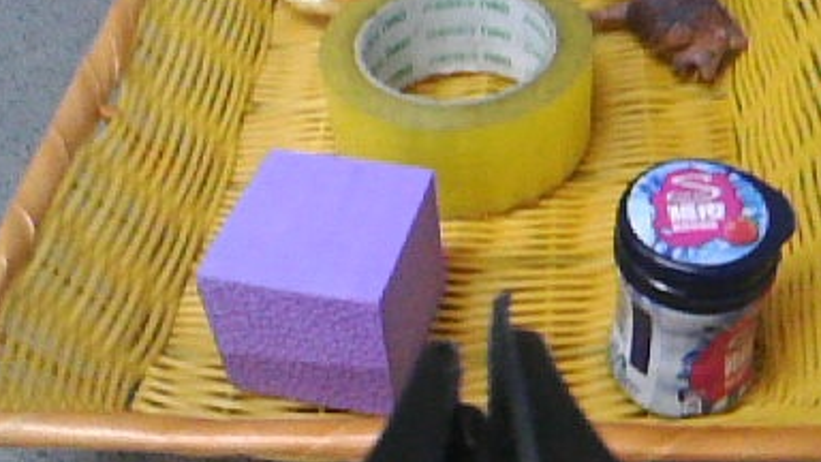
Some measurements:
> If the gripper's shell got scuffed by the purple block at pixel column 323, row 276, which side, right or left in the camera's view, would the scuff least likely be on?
right
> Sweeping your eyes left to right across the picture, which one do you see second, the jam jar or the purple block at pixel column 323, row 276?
the jam jar
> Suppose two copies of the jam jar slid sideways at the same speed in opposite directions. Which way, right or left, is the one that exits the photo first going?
right
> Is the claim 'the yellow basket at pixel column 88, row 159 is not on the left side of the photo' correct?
no
